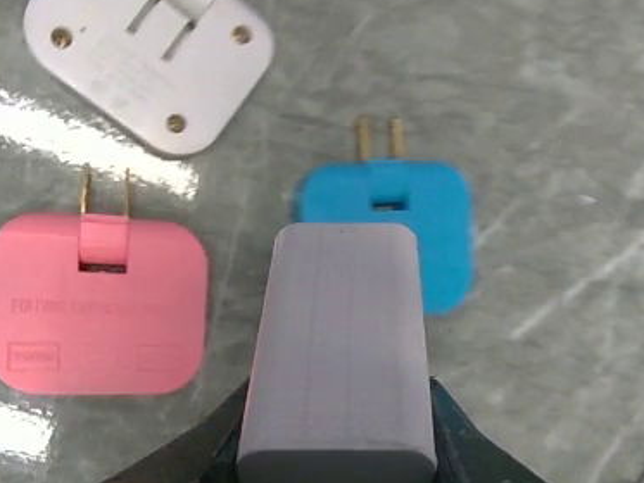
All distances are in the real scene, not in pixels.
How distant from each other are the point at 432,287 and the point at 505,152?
0.07 m

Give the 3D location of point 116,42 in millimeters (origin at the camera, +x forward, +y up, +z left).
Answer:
(216, 59, 61)

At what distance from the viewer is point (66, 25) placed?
0.696 ft

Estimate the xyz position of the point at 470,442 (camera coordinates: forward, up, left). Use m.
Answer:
(0.099, -0.031, -0.023)

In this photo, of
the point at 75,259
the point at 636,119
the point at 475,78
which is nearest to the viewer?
the point at 75,259

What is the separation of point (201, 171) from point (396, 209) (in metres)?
0.07

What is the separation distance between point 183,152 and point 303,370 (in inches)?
5.10

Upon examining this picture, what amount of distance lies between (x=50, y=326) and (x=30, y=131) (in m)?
0.06

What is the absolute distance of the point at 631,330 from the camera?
0.29m

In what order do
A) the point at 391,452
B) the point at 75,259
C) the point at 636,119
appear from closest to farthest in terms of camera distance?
the point at 391,452
the point at 75,259
the point at 636,119

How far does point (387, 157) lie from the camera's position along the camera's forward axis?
259mm

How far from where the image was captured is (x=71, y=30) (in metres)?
0.21

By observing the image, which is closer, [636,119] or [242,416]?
[242,416]

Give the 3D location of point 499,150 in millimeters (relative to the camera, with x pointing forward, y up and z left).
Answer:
(271, 36, -72)

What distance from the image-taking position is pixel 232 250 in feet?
0.80

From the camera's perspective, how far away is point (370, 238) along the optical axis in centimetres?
14.4

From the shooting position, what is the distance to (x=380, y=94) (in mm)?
257

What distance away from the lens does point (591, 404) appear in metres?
0.29

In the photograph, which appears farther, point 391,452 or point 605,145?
point 605,145

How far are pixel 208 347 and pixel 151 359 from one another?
0.03m

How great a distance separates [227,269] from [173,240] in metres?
0.03

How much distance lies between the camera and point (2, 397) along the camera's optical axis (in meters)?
0.23

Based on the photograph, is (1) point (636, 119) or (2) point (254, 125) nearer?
(2) point (254, 125)
